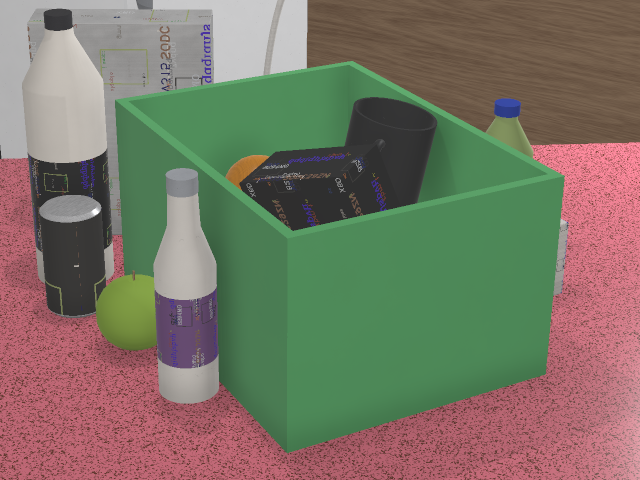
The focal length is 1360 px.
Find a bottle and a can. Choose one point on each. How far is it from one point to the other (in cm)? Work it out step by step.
Bottle: at (186, 298), depth ≈ 128.5 cm
Can: at (72, 254), depth ≈ 145.2 cm
Offset across the image ≈ 14.4 cm
Depth offset = 145.2 − 128.5 = 16.7 cm
Straight-line distance = √(offset across the image² + depth offset²) = √(14.4² + 16.7²) = 22.1 cm
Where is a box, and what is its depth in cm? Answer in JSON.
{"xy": [322, 185], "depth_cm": 132.5}
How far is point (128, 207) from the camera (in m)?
1.512
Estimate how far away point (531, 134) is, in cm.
438.4
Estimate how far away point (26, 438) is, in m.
1.276
